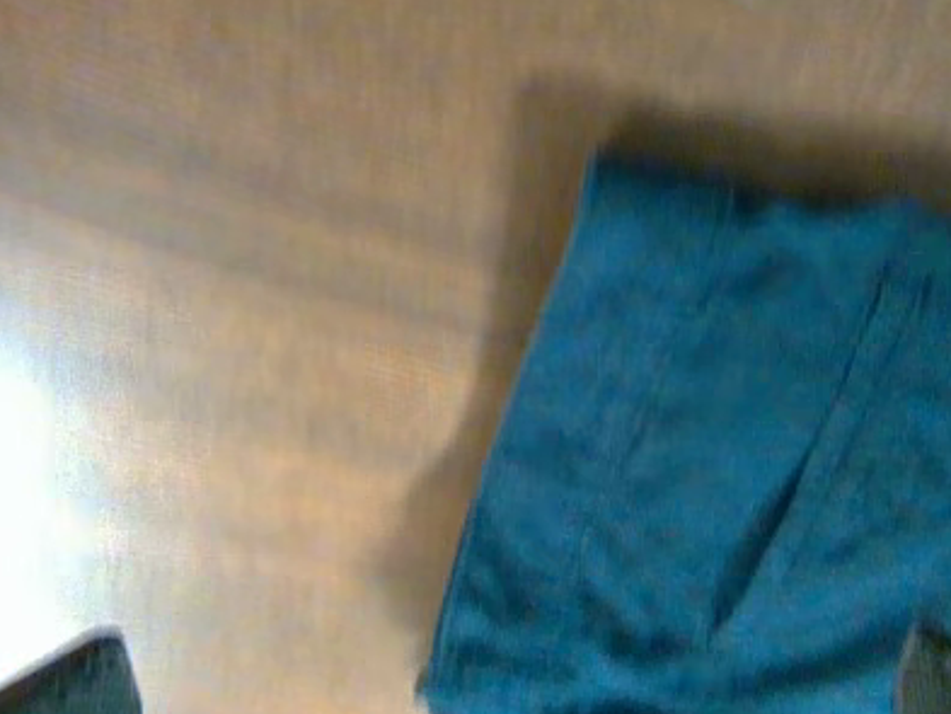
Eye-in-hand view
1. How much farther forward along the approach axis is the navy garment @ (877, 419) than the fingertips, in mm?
Looks like 144 mm.
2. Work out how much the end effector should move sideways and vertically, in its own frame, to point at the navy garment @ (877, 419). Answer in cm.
It's 11.0 cm right and 4.2 cm down in the gripper's frame.
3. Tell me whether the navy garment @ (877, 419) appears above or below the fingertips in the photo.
The navy garment @ (877, 419) appears above the fingertips in the photo.
